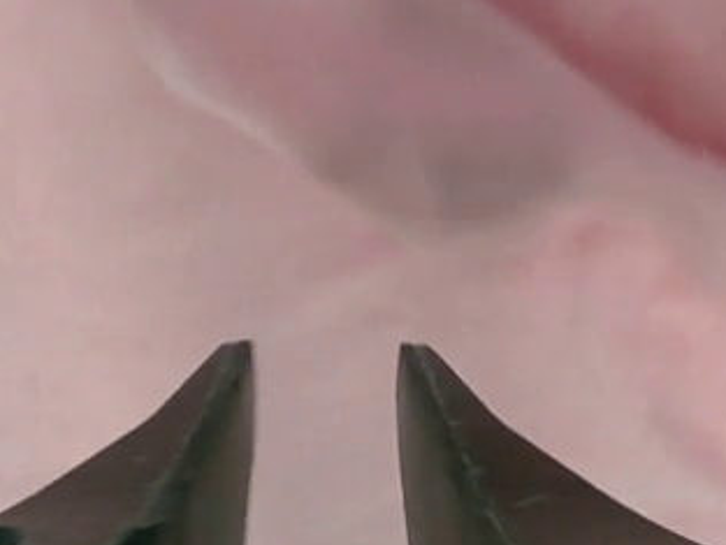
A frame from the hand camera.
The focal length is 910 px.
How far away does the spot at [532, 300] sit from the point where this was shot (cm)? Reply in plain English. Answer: The camera sees the spot at [532, 300] at a depth of 21.2 cm.
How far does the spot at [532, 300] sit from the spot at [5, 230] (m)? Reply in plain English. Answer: The spot at [532, 300] lies at a distance from the spot at [5, 230] of about 0.142 m.
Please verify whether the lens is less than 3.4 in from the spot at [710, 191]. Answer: No
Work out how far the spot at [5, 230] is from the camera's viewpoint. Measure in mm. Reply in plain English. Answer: The camera is separated from the spot at [5, 230] by 238 mm.
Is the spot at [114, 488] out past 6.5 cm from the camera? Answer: Yes
